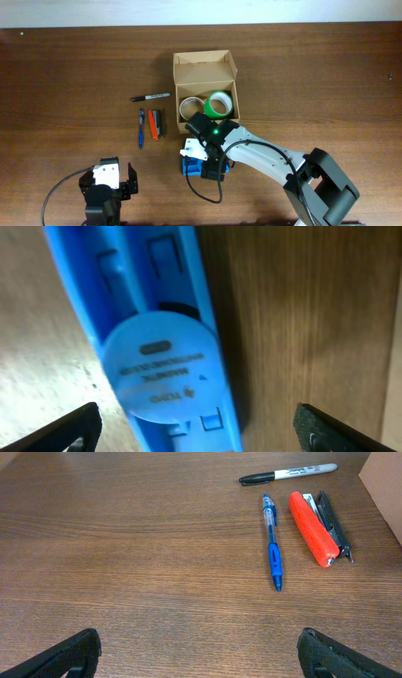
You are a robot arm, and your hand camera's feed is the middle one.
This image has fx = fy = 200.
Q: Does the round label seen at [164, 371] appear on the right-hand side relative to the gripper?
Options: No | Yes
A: No
